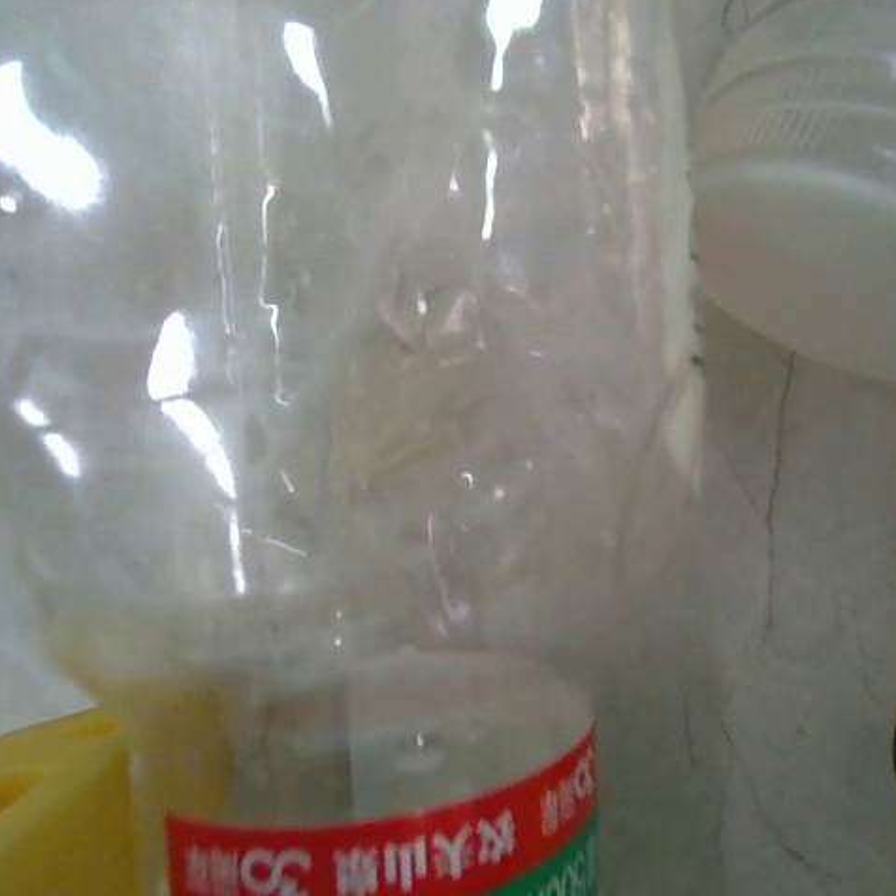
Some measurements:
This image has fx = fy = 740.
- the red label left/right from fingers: 0.6 centimeters to the left.
